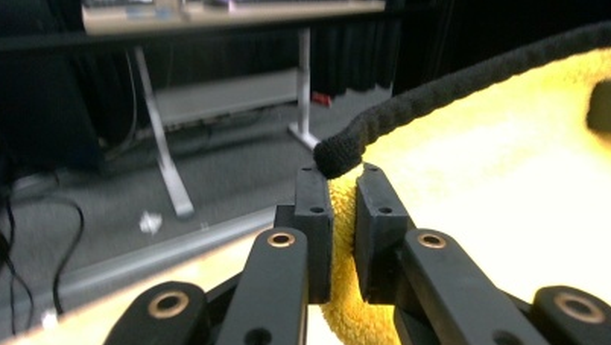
Query: Work out how far the spot at (117, 243) is from the camera's viewpoint. Give it in feet. Answer in a sentence.
Result: Relative to the camera, the spot at (117, 243) sits at a depth of 3.9 ft.
Query: Camera-to-spot at (438, 56) range, in feet? Answer in a sentence.
Result: The depth of the spot at (438, 56) is 4.3 ft.
Query: How far off is the spot at (312, 61) from the spot at (482, 47), in feet? Answer in a sentence.
Result: Measured in 3D, the distance from the spot at (482, 47) to the spot at (312, 61) is 3.7 ft.
Query: At what distance from the camera does the spot at (482, 47) appear, in feet? Answer in a sentence.
Result: The image puts the spot at (482, 47) at a depth of 4.1 ft.
Query: Which object lies further away from the lens, the spot at (117, 113) or the spot at (512, 254)? Answer in a sentence.
Result: Comparing how far the spot at (117, 113) and the spot at (512, 254) are from the camera, the farther is the spot at (117, 113).
Query: Which is farther from the spot the photo was taken from, the spot at (575, 75) or the spot at (312, 61)? Answer in a sentence.
Result: Between the spot at (575, 75) and the spot at (312, 61), the more distant from the lens is the spot at (312, 61).
Query: The spot at (438, 56) is how far from the spot at (117, 243), in feet? Answer in a sentence.
Result: A string stretched from the spot at (117, 243) to the spot at (438, 56) would measure 4.7 ft.
